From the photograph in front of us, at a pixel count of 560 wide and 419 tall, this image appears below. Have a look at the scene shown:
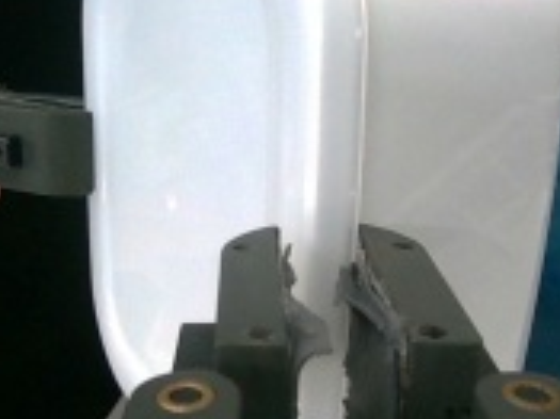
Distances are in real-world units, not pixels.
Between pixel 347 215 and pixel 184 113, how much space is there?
0.078 metres

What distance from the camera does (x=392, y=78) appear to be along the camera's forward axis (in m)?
0.119

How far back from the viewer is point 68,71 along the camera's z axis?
3.860 ft

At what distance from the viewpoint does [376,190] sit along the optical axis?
12.2cm

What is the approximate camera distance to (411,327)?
0.077m

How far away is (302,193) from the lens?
0.107 m

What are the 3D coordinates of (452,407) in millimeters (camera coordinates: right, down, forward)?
(19, 22, 75)

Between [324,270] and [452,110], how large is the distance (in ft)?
0.162

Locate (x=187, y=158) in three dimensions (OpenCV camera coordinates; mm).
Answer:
(-23, -13, 174)

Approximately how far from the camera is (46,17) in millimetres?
1118

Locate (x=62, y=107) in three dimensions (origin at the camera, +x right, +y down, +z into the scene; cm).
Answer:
(-6.3, -2.9, 19.9)

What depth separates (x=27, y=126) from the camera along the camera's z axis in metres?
0.187

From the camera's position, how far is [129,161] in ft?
0.639

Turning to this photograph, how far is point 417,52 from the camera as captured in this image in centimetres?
12.4
